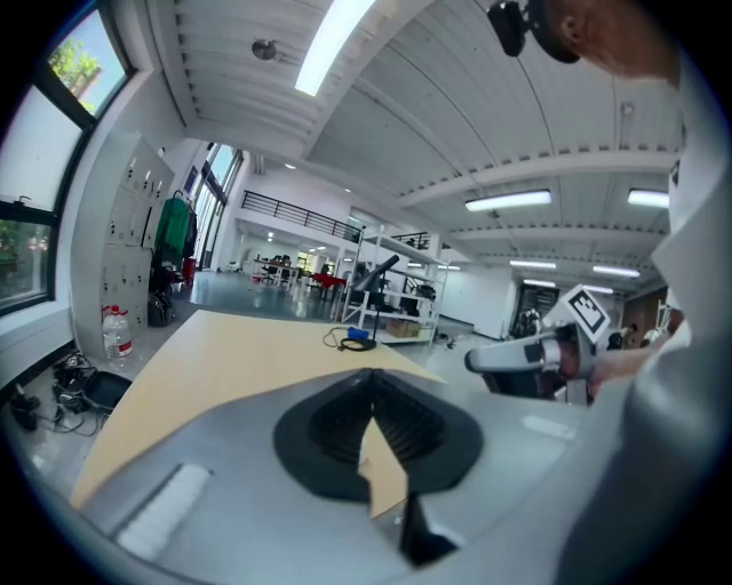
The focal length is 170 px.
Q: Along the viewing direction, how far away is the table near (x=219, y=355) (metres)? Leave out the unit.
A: 0.42
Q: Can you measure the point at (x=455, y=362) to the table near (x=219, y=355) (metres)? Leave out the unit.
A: 3.30
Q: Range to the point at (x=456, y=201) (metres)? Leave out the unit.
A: 2.71
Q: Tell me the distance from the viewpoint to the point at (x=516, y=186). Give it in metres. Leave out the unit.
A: 1.77
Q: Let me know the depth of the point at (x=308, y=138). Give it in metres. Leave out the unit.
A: 1.64
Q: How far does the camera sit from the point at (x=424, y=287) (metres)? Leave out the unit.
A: 3.31
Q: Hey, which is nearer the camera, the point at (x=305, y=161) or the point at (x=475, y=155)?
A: point at (x=475, y=155)
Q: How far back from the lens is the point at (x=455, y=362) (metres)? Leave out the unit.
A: 2.73
